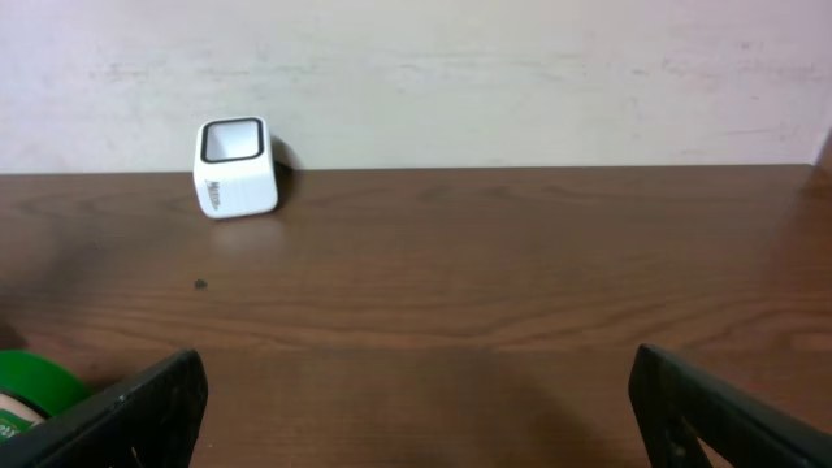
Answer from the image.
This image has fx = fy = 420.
* **the green ribbed lid at (x=35, y=378) camera distance (centimetres):** 23
* **gripper lateral delta to the green ribbed lid at (x=35, y=378) (centimetres):** 21 to the left
